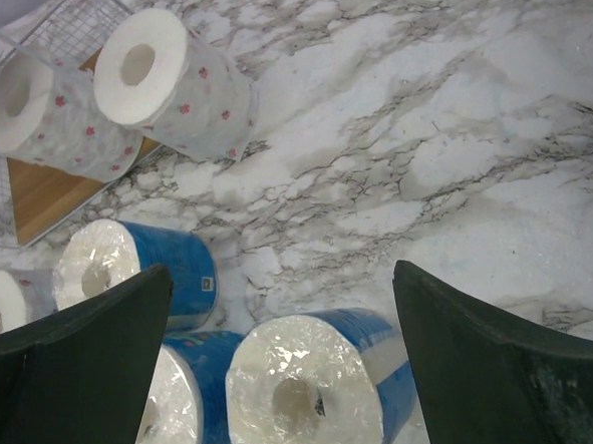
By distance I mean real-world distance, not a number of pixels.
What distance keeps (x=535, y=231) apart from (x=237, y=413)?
0.814 ft

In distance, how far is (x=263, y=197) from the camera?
0.396 metres

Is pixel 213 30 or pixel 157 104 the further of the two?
pixel 213 30

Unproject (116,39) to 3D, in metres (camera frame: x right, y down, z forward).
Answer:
(-0.164, -0.166, 0.355)

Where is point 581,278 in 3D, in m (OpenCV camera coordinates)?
(0.199, 0.039, 0.272)

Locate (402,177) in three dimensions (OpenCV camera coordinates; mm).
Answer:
(91, -38, 338)

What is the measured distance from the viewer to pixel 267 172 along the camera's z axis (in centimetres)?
39.8

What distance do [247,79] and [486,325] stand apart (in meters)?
0.376

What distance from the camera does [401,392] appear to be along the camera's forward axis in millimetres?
263

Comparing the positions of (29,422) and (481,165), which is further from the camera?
(481,165)

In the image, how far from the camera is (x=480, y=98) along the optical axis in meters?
0.321

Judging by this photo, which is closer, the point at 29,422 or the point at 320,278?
the point at 29,422

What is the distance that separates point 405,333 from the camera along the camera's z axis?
13.2 cm

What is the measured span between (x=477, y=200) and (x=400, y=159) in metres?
0.072

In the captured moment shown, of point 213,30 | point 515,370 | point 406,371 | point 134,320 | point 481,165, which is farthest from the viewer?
point 213,30

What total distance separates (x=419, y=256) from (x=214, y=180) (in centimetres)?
22.8

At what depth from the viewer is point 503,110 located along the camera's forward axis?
31.1cm

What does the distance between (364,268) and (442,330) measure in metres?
0.243

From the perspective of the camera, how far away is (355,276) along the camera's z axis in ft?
1.124

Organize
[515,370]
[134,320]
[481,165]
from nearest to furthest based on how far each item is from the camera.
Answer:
[515,370] < [134,320] < [481,165]

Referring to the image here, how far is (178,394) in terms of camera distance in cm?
27.8

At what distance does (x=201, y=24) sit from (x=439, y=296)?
0.477m

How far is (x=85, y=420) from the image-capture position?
8.8 cm
